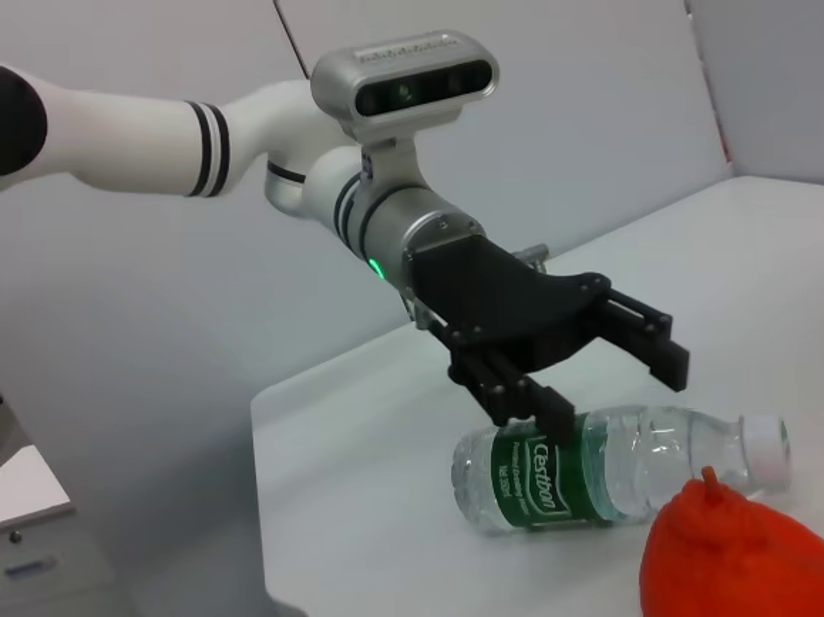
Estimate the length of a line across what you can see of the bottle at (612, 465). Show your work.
Actual span: about 17.7 cm
Edges: (453, 483), (788, 446)
Span in the image = sqrt((788 - 453)^2 + (483 - 446)^2) = 337 px
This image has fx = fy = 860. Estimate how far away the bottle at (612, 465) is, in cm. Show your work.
Distance = focal length * actual span / span in the image = 860 * 17.7 / 337 = 45.2 cm
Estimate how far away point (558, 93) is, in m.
0.90
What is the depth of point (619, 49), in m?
0.90
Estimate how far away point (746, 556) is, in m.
0.33
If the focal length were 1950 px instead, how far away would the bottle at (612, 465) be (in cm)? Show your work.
Distance = focal length * actual span / span in the image = 1950 * 17.7 / 337 = 102.4 cm
